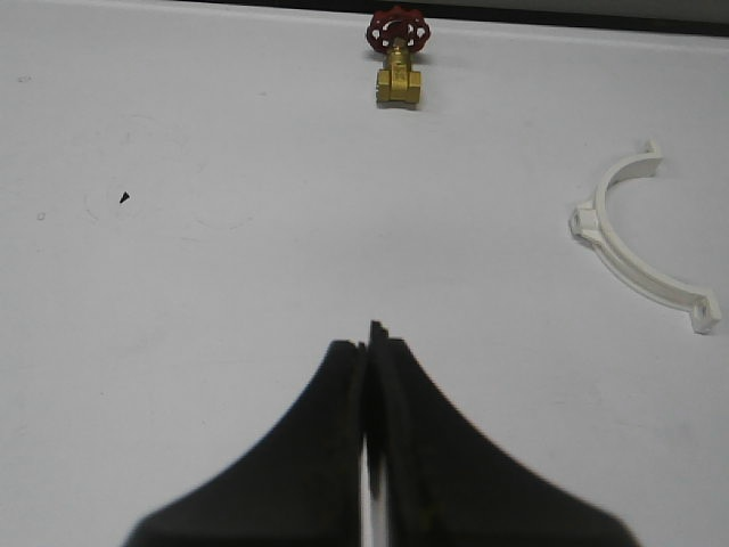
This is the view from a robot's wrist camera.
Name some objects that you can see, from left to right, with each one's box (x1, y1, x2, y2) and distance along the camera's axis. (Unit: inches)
brass gate valve: [366, 6, 431, 104], 18.0 in
white plastic bracket: [570, 140, 721, 334], 14.8 in

